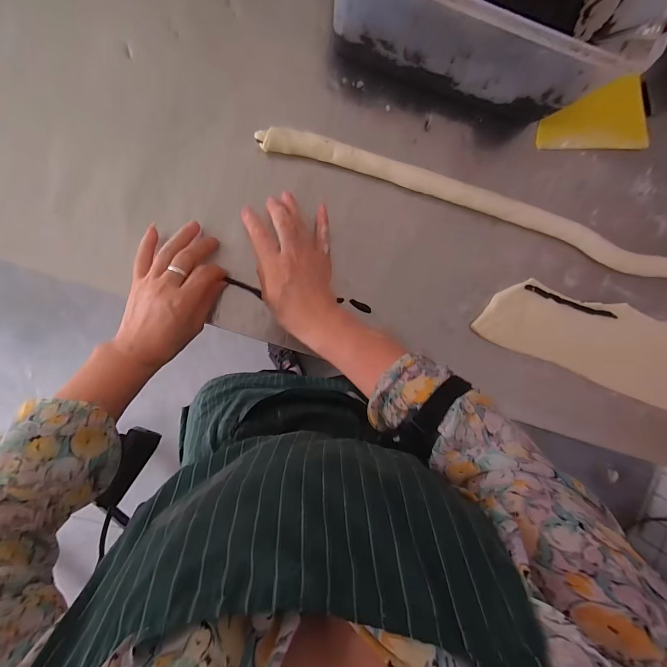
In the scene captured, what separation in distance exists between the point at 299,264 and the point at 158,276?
143 millimetres

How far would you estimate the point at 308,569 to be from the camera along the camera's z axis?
0.505 ft

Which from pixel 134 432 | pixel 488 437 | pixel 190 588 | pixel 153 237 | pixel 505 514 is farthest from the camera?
pixel 153 237

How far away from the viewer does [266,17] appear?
1.236ft

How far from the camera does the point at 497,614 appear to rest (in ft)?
0.489

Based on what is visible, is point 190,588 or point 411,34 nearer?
point 190,588

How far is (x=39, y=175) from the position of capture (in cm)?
35.9

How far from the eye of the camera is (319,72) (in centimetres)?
39.5

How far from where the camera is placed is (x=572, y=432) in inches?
20.60

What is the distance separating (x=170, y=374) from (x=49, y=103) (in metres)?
0.844

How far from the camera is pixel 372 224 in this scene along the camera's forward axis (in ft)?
1.371

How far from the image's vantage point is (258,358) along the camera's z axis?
1.173 m

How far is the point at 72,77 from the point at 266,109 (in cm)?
20.9

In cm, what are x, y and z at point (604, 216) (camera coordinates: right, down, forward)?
(38.2, -16.6, 47.8)

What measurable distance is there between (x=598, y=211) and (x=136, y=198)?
60.3 centimetres

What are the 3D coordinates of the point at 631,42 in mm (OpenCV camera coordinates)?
(300, -294, 338)

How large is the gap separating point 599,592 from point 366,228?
0.370 m

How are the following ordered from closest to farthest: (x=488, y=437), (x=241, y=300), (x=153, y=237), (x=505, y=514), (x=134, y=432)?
(x=505, y=514)
(x=488, y=437)
(x=134, y=432)
(x=153, y=237)
(x=241, y=300)

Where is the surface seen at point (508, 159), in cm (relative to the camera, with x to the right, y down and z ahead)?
(23.6, -23.6, 45.4)

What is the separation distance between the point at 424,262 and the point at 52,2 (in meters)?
0.494

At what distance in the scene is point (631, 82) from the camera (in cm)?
44.7

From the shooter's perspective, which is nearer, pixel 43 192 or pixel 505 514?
pixel 505 514

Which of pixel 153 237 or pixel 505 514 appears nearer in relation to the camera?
pixel 505 514
